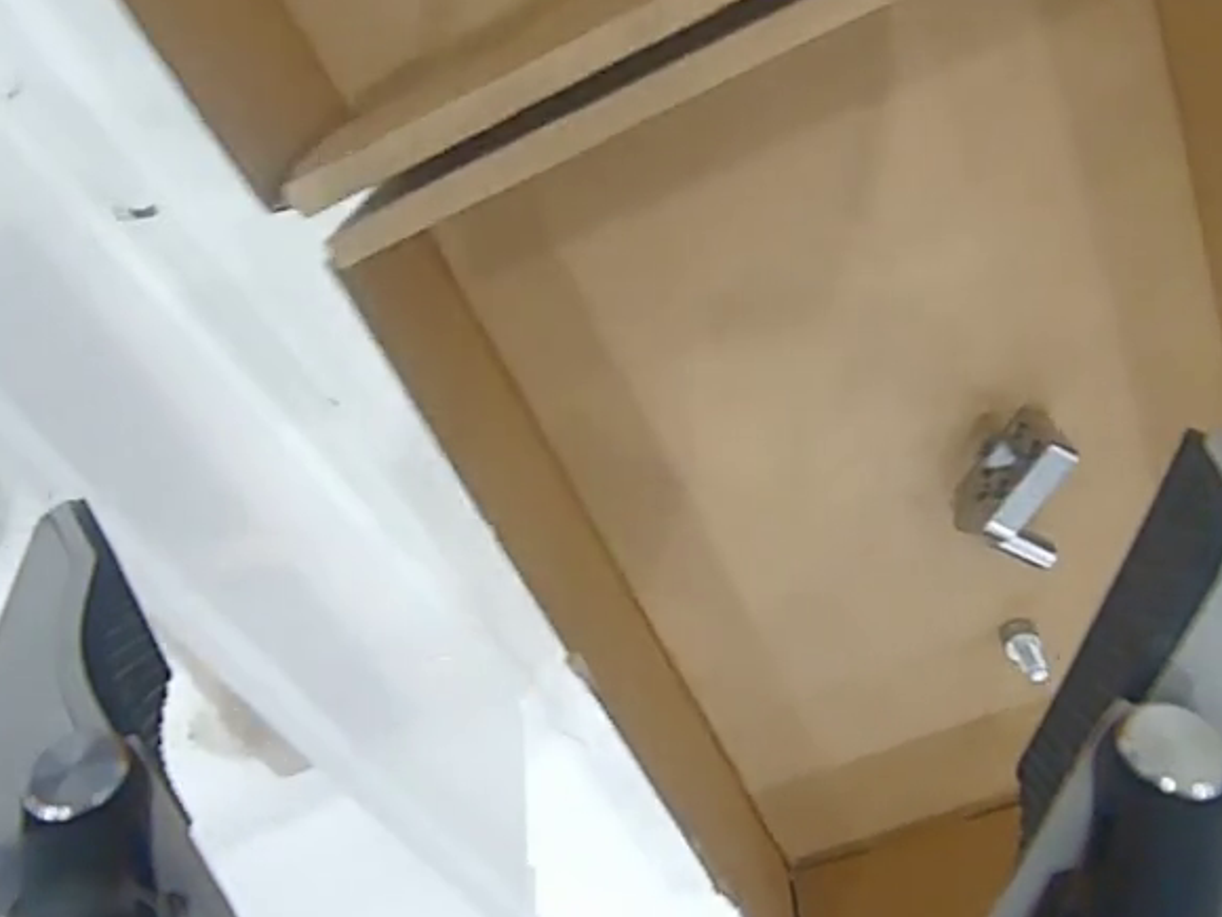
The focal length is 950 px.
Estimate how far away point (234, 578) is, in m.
0.35
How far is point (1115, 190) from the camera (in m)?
0.28
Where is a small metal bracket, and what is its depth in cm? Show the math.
Location: (1027, 456)
Endpoints: (999, 548), (1048, 418)
Size in the image = sqrt((1048 - 999)^2 + (548 - 418)^2) = 139 px
True size: about 4.7 cm
Distance from the camera = focal length * true size / size in the image = 950 * 4.7 / 139 = 32.1 cm
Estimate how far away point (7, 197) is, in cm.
28.3
